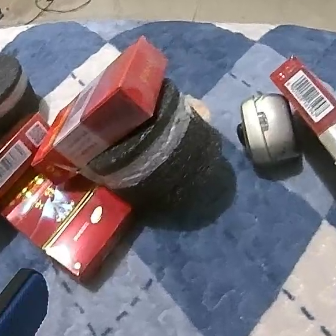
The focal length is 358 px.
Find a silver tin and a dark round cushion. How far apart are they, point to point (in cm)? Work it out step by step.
Silver tin: at (268, 129), depth ≈ 23.2 cm
Dark round cushion: at (166, 143), depth ≈ 19.8 cm
Offset in the image plane ≈ 6.6 cm
Depth offset = 23.2 - 19.8 = 3.4 cm
Straight-line distance = √(offset in the image plane² + depth offset²) = √(6.6² + 3.4²) = 7.4 cm
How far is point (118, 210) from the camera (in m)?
0.227
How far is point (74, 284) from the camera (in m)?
0.224
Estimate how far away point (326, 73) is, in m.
0.315
